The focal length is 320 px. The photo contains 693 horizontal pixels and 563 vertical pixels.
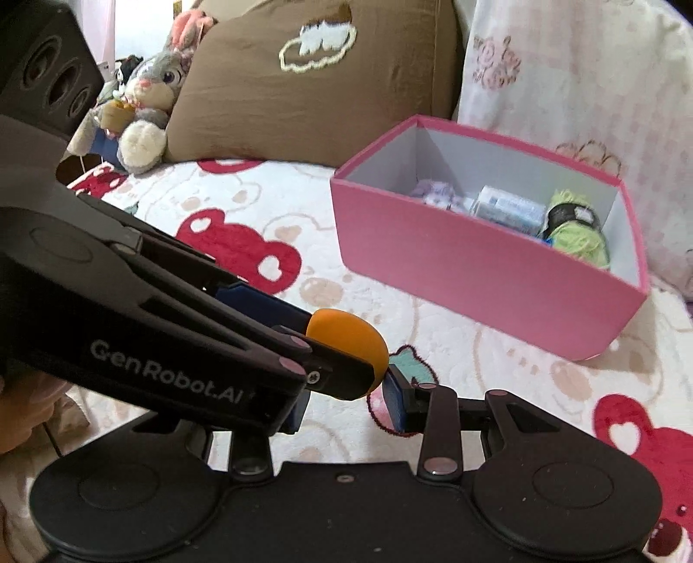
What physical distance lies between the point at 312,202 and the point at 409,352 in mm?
258

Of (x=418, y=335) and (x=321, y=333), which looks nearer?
(x=321, y=333)

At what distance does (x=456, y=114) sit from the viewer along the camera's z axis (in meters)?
0.379

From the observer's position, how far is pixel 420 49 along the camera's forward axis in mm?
317

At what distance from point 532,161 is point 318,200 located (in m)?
0.289

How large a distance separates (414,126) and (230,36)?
47.2 cm

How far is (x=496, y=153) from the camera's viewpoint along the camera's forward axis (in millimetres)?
338

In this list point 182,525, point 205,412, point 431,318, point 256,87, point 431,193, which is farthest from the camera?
point 256,87

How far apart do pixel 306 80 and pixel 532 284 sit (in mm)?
423

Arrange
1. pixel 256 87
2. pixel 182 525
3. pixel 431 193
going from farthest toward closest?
pixel 256 87 → pixel 431 193 → pixel 182 525

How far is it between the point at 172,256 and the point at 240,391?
87 millimetres

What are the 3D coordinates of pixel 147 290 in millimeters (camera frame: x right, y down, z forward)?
(-43, -2, 61)

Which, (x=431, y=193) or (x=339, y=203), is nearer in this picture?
(x=339, y=203)

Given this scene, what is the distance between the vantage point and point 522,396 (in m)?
0.232

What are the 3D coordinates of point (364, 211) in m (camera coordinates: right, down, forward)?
(0.017, -0.076, 0.270)

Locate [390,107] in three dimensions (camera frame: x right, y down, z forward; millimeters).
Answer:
(61, -258, 374)

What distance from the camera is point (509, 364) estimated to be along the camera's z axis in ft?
0.832

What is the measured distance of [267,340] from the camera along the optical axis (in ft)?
0.281

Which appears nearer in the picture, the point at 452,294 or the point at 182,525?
the point at 182,525

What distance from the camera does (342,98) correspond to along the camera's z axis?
1.294ft

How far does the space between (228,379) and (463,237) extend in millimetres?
211

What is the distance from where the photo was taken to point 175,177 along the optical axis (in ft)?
1.839

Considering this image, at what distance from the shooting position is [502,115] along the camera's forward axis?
0.315 m
